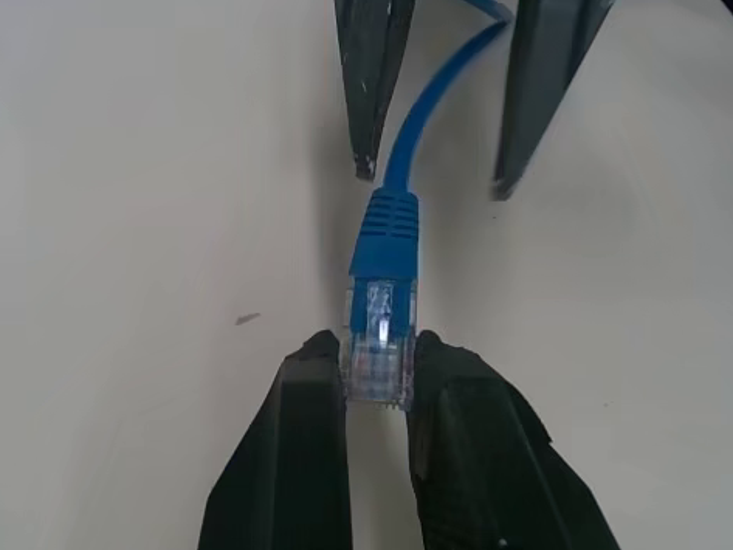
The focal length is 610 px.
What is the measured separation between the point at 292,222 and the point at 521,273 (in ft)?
0.213

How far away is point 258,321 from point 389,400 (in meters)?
0.072

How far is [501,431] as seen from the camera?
7.0 centimetres

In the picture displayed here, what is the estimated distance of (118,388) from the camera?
14.5cm

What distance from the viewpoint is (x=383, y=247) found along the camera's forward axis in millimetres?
102

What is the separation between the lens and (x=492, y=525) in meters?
0.060

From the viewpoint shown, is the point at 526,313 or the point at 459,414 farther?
the point at 526,313

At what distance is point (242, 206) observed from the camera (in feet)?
0.600

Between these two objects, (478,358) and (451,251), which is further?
(451,251)

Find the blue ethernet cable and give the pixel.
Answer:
[383, 335]

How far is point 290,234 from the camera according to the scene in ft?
0.570

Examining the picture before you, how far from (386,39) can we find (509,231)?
6.8cm

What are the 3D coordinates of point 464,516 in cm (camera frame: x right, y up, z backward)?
(1.0, -2.6, -6.4)

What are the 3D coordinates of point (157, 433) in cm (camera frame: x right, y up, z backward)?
(-4.8, -3.6, -13.6)

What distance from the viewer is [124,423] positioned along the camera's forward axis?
13.8 centimetres

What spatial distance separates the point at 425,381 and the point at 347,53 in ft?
0.235

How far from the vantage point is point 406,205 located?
11.0 cm

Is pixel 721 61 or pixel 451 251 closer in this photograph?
pixel 451 251
